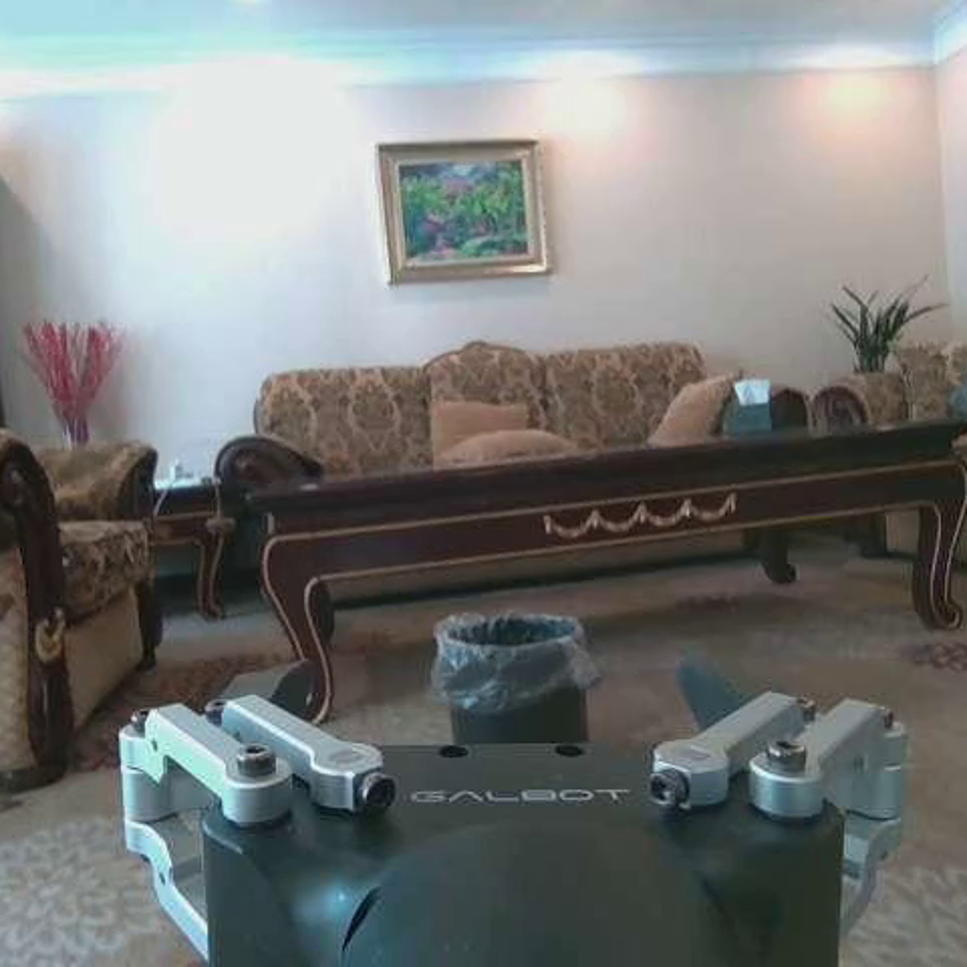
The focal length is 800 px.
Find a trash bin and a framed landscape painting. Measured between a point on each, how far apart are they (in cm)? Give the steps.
Trash bin: at (514, 675), depth ≈ 115.3 cm
Framed landscape painting: at (460, 200), depth ≈ 382.4 cm
Gap in the image plane ≈ 168.4 cm
Depth gap = 382.4 - 115.3 = 267.1 cm
Straight-line distance = √(gap in the image plane² + depth gap²) = √(168.4² + 267.1²) = 315.8 cm
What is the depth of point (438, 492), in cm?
169.6
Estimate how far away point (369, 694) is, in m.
1.875
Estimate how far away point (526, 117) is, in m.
3.872
